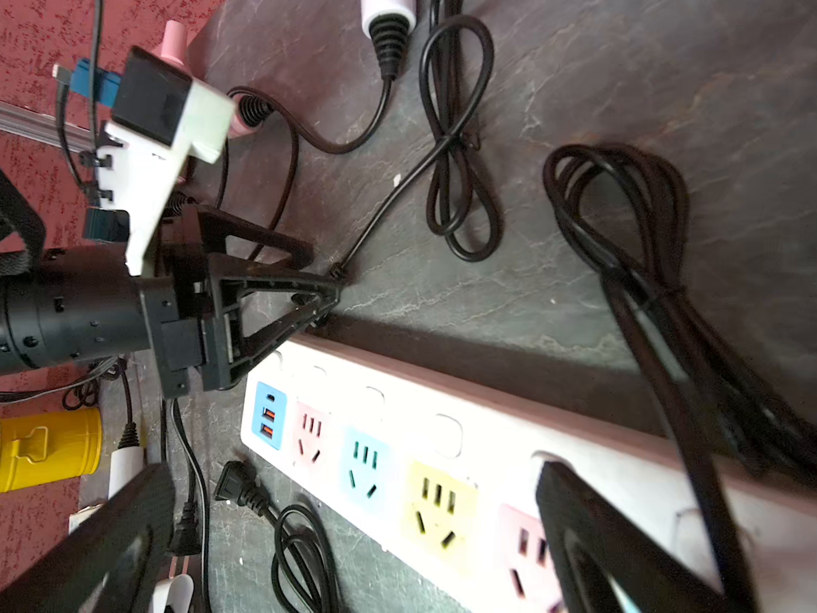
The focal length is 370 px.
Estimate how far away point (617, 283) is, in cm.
13.4
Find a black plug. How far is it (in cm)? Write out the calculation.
Position in the image: (239, 488)
Edge pixels: (219, 477), (268, 495)
Span in pixels = √((268 − 219)² + (495 − 477)²) = 52 px
Physical span ≈ 4.1 cm
Depth = focal length × physical span / span in pixels = 370 × 4.1 / 52 = 29.2 cm
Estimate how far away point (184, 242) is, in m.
0.194
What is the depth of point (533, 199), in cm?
17.4
